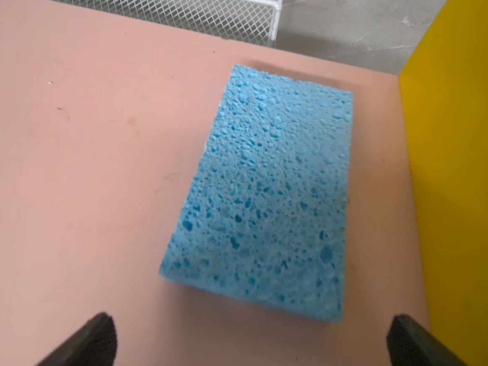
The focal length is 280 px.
Does shifting the gripper rightward move it away from the pink top board located at 43,108? Reply YES or NO.
YES
Would the gripper's fingertips stop short of the light blue sponge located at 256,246 on a forward move of 0.06m? Reply YES or NO.
NO
What horizontal direction, left or right, takes the light blue sponge to the pink top board located at 43,108 in this picture?
left
As seen in the frame, should the pink top board located at 43,108 be carried up or down to reach the light blue sponge?
down
